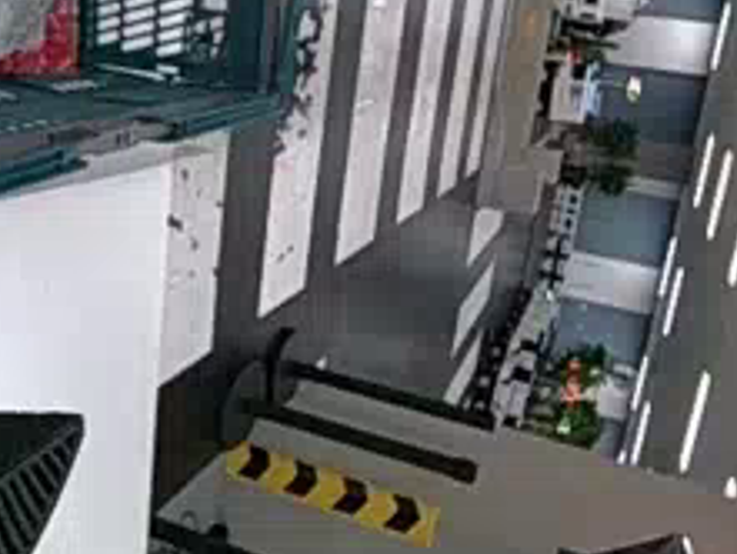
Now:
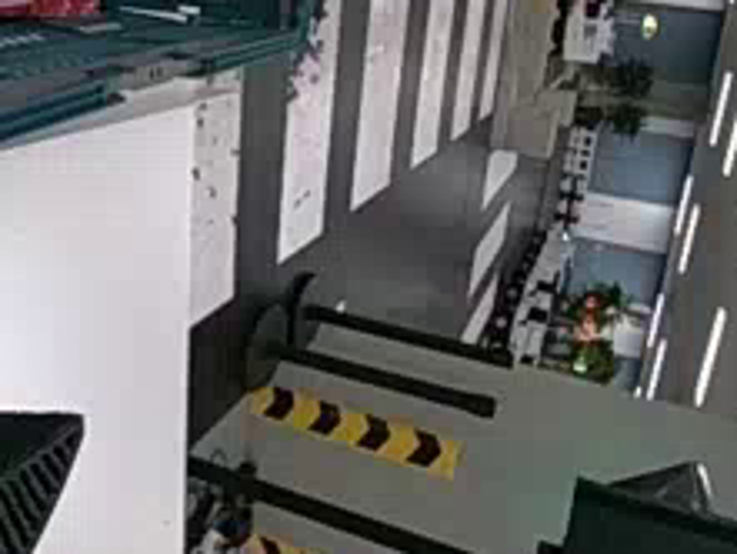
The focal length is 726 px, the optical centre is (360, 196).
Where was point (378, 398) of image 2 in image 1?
[356, 460]
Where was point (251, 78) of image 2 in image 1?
[239, 130]
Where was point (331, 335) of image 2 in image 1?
[310, 392]
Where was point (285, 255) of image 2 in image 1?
[266, 309]
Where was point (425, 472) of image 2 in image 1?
[402, 539]
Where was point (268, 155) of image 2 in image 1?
[252, 207]
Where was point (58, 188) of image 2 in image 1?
[23, 246]
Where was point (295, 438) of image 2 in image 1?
[268, 501]
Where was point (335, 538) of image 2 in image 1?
out of view
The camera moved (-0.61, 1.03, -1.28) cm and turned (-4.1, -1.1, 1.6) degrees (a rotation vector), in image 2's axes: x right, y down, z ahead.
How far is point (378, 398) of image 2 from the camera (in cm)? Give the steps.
Same point in image 1: (356, 460)
Lens distortion: small
Corrected for the turn = (356, 460) rotated by (4.1, 1.1, -1.6) degrees = (376, 402)
Parallax in y = 402 - 398 = 4 px, too small to triangulate
Estimated depth ≈ 275.8 cm
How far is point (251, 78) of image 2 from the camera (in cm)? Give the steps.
Same point in image 1: (239, 130)
Lens distortion: small
Corrected for the turn = (239, 130) rotated by (4.1, 1.1, -1.6) degrees = (250, 81)
Parallax in y = 81 - 78 = 3 px, too small to triangulate
Estimated depth ≈ 227.2 cm
